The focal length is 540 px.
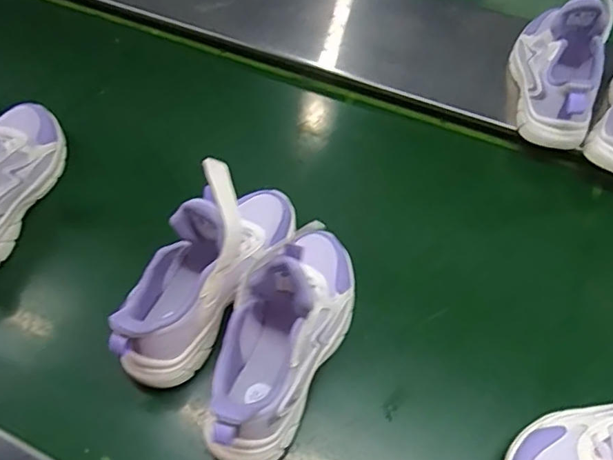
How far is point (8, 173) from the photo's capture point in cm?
59.0

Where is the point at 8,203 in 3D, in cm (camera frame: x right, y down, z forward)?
(-32.7, -2.9, 59.0)

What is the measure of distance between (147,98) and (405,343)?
0.494 meters

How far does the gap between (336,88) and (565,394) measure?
477mm

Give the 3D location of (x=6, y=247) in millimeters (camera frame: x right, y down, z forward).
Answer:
(-333, 19, 596)

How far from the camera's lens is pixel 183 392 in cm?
51.6

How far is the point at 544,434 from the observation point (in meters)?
0.464

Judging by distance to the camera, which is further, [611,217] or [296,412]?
[611,217]

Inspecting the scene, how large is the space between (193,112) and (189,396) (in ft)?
1.367

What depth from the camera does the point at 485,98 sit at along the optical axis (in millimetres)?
784

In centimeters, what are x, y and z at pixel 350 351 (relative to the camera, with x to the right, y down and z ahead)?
(4.5, 12.3, 55.0)

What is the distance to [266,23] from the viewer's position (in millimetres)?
848

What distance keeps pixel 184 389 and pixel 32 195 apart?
0.298m

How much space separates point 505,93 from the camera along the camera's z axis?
2.537 ft

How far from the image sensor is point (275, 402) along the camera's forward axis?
437mm

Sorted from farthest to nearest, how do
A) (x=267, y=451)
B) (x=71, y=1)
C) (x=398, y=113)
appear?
1. (x=71, y=1)
2. (x=398, y=113)
3. (x=267, y=451)

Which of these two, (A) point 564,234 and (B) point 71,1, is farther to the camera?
(B) point 71,1

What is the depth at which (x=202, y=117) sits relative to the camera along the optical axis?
76.0 cm

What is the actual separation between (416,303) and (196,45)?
0.508 m

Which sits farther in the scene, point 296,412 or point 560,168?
point 560,168

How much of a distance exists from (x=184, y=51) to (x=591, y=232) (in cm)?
61.4

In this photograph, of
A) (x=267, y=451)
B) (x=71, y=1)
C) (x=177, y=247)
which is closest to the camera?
(x=267, y=451)

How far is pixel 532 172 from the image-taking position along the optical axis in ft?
2.262
